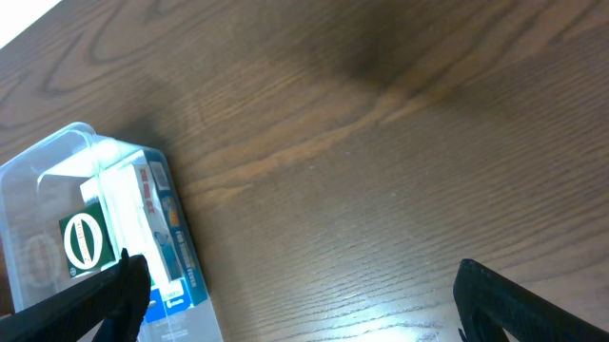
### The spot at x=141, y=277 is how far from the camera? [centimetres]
Approx. 9.0 cm

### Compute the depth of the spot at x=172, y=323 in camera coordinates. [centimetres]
Approx. 33.3 cm

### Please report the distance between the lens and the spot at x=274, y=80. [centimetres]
Approx. 31.4 cm

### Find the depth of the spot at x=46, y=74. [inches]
Approx. 16.4 in

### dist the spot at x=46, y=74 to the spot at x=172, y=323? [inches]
Approx. 14.7 in

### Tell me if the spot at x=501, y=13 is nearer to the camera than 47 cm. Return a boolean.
True

